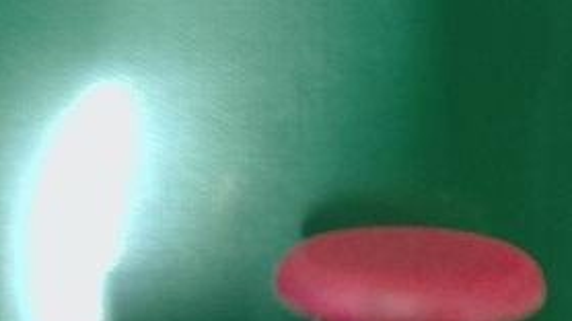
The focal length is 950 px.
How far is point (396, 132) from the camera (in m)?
0.15
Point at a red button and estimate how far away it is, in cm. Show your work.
Pixel: (389, 289)
Opposite edges: (276, 291), (544, 291)
Apparent span = 544 - 276 = 268 px
True span ~ 4.3 cm
Distance = focal length * true span / apparent span = 950 * 4.3 / 268 = 15.2 cm
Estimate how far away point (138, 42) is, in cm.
15.0
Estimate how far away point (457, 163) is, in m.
0.16
